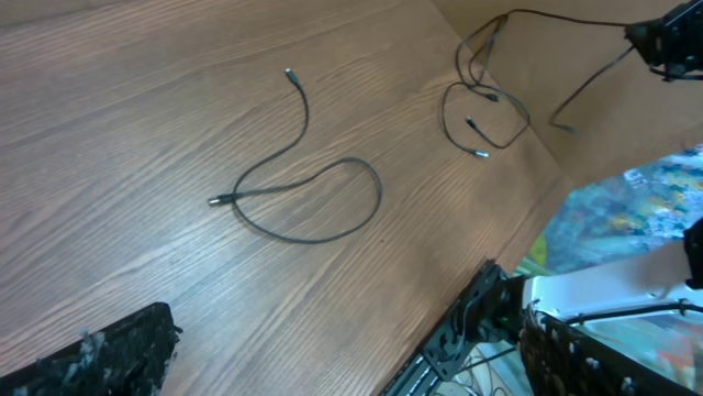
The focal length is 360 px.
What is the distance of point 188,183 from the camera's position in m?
0.527

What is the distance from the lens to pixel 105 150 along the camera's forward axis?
496mm

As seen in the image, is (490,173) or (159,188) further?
(490,173)

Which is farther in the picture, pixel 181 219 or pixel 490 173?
pixel 490 173

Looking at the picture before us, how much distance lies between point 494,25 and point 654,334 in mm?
970

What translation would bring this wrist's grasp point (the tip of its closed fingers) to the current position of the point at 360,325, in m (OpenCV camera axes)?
(0.014, 0.166, 0.469)

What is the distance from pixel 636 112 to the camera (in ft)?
2.495

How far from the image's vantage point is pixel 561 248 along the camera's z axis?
108.8 cm

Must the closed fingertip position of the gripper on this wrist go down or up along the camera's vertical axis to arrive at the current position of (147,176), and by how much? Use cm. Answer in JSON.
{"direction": "up", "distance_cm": 6.5}

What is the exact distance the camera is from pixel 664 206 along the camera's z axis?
83.2cm

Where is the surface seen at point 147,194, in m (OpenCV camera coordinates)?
(-0.288, -0.006, 0.499)

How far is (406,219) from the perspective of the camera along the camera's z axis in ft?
2.196

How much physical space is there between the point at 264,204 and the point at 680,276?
0.517 meters

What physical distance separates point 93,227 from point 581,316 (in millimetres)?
625

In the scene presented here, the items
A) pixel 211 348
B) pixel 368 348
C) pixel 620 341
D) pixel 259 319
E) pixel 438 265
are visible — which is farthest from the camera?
pixel 620 341

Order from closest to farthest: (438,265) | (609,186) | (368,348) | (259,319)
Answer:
(259,319) < (368,348) < (438,265) < (609,186)

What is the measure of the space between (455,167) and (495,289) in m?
0.305

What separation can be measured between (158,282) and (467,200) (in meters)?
0.582

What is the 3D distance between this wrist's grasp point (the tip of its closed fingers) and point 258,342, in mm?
452

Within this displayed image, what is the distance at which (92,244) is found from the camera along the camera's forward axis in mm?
452

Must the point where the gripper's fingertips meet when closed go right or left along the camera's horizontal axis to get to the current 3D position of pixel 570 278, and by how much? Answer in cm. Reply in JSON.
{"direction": "right", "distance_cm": 27.8}

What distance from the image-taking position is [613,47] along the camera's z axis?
73.0 centimetres

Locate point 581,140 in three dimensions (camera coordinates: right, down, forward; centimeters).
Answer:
(56.1, -14.3, 86.7)

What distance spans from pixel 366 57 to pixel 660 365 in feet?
4.012

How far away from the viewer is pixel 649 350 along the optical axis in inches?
41.20

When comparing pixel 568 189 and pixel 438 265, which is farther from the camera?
pixel 568 189

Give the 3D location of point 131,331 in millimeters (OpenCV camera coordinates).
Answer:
(-48, 29, 77)
